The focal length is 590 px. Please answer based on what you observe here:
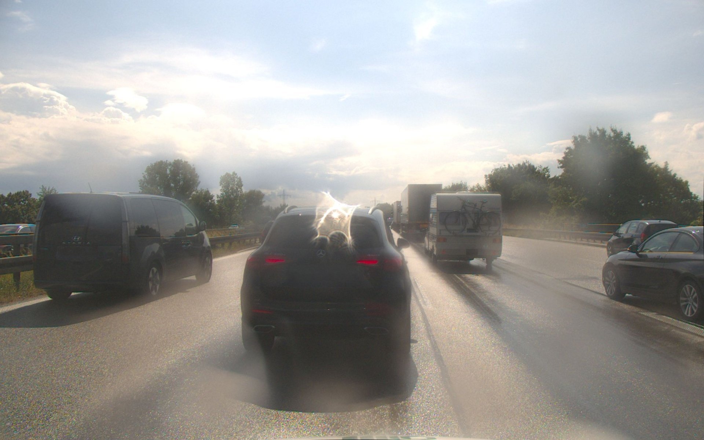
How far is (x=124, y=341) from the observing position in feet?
23.6

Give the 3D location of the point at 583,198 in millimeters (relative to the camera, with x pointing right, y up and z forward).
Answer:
(20725, 1541, 54333)

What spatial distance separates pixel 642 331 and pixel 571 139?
47074 millimetres

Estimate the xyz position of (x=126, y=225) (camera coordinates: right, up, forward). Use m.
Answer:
(-3.98, -0.15, 10.18)

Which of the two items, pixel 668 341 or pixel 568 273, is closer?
pixel 668 341

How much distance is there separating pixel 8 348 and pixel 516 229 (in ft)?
196

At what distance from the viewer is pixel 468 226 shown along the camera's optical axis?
19.2 meters

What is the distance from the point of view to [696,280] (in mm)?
9317

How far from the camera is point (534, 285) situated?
14125mm

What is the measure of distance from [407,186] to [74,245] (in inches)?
1390

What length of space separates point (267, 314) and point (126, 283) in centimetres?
539

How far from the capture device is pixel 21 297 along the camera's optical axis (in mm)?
11485

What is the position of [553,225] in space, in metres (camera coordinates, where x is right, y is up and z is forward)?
(19.09, -0.85, 57.73)

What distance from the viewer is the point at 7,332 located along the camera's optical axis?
8094 millimetres

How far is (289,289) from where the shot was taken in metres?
5.90

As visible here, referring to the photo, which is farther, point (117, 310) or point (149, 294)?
point (149, 294)

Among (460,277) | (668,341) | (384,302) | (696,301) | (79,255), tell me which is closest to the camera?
(384,302)

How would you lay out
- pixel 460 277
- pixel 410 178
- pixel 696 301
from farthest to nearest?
pixel 410 178 → pixel 460 277 → pixel 696 301

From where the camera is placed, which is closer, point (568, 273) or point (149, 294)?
point (149, 294)

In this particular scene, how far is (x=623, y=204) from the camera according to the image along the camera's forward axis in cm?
4772

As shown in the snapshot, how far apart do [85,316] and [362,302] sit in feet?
18.8

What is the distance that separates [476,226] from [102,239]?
12.2m

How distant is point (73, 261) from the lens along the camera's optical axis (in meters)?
9.95
